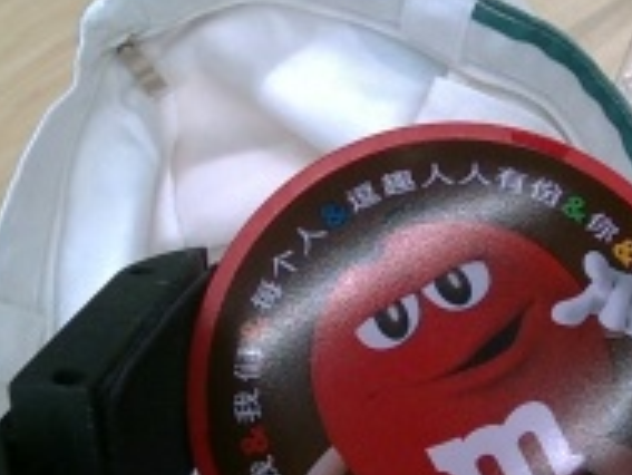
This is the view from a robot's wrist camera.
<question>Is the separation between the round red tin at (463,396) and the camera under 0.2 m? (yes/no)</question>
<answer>Yes.</answer>
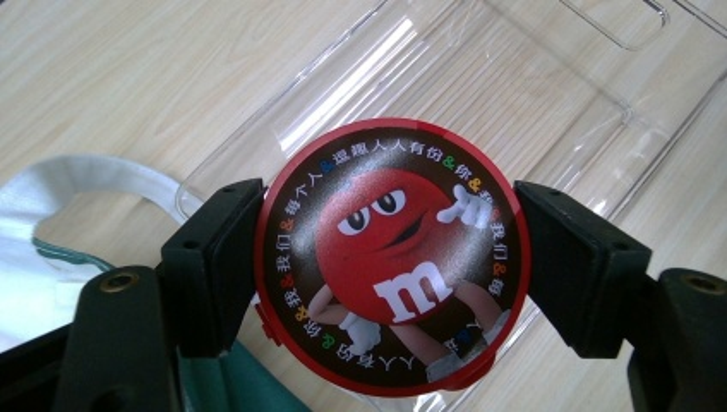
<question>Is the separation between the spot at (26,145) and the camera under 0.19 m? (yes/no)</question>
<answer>No.</answer>
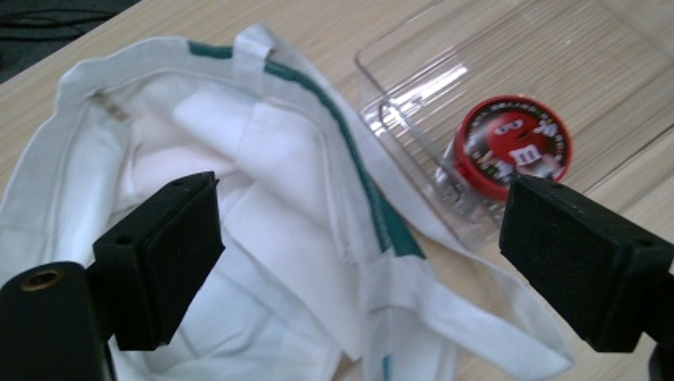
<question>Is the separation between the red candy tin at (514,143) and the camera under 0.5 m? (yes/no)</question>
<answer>Yes.</answer>
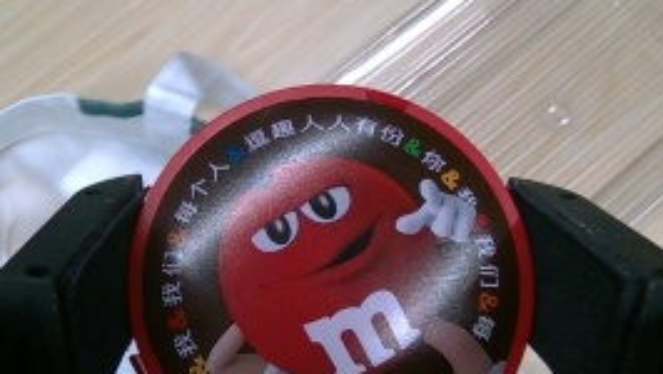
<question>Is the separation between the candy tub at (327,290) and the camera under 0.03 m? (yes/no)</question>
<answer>No.</answer>
